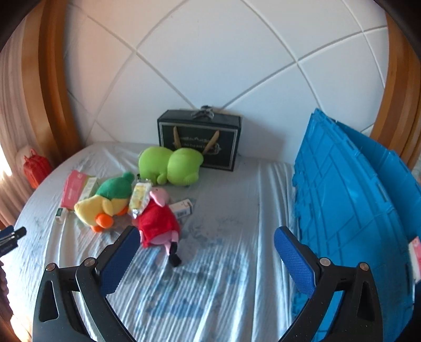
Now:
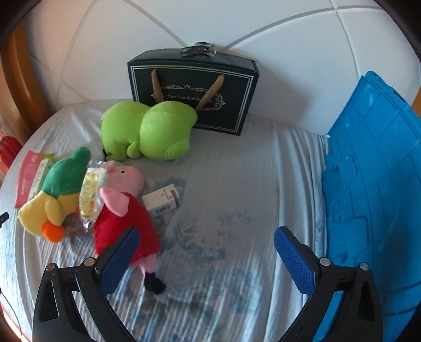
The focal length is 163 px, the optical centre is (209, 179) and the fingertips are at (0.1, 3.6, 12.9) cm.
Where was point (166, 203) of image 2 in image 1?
[184, 209]
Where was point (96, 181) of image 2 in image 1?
[144, 190]
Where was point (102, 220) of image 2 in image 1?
[146, 211]
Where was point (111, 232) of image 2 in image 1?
[154, 217]
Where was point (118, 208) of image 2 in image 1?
[160, 203]
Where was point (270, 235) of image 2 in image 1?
[253, 231]
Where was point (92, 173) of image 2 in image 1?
[141, 185]
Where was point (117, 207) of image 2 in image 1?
[160, 202]
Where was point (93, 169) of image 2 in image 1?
[141, 183]
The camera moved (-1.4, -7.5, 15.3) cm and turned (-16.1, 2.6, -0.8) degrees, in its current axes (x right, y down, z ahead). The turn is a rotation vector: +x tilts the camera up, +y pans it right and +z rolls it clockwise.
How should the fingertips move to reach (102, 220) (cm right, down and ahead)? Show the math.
Match in image 1: (146, 211)
Lens distortion: too large to triangulate
Depth by eye ~ 17.8 cm
Right of the camera ~ -14.3 cm
Down from the camera ~ 5.6 cm
Offset = (right, down, depth) - fingertips = (-14.3, 5.6, 17.8) - (0.1, 3.6, 12.9) = (-14.4, 2.0, 4.9) cm
Would the fingertips close on that exact spot? no
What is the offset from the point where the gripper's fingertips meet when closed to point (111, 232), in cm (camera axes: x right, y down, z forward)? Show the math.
Match in image 1: (154, 217)
Lens distortion: too large to triangulate
Depth by eye ~ 16.8 cm
Right of the camera ~ -12.2 cm
Down from the camera ~ 6.6 cm
Offset = (right, down, depth) - fingertips = (-12.2, 6.6, 16.8) - (0.1, 3.6, 12.9) = (-12.3, 3.0, 3.9) cm
Would the fingertips close on that exact spot? no
